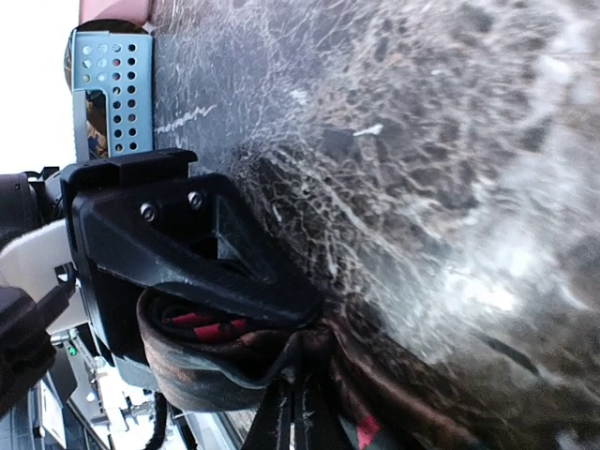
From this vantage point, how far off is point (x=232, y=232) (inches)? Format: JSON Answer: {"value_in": 4.6}
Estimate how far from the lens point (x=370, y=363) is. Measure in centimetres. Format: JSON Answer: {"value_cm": 7.9}
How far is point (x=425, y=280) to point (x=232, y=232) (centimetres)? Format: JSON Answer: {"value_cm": 7.5}
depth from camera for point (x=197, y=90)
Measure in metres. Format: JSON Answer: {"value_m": 0.166}
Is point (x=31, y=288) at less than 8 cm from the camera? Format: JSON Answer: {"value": false}
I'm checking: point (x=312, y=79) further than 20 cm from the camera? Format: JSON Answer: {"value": false}
